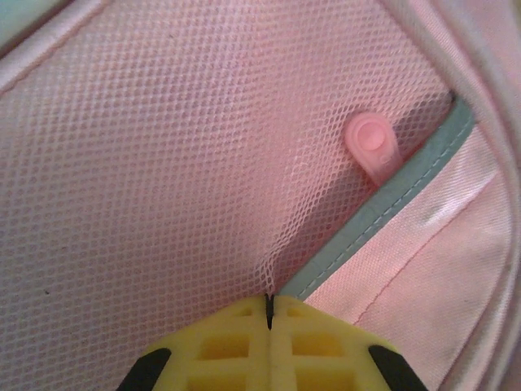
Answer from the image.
For a grab at the centre of this view, which way should the robot correct to get the grey strip, right or left?
Answer: right
If this image were projected onto a see-through screen, is the grey strip on the left or right for viewers on the projector's side?
Answer: right
Sharing only one half of the picture, left or right, which half would mostly leave out the pink backpack at (181, 177)?
Answer: right
